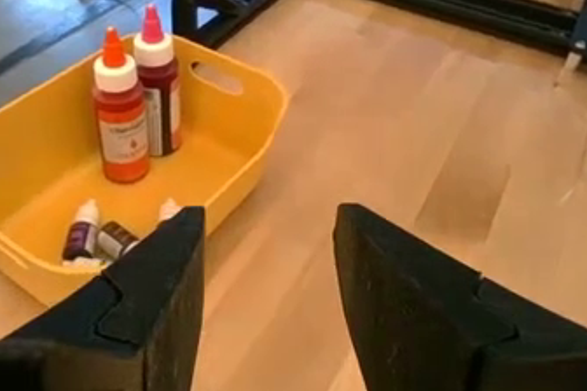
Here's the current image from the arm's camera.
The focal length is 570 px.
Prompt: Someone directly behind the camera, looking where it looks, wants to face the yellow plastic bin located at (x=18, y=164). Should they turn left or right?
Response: left

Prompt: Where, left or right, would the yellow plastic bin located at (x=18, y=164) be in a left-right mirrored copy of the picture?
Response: right

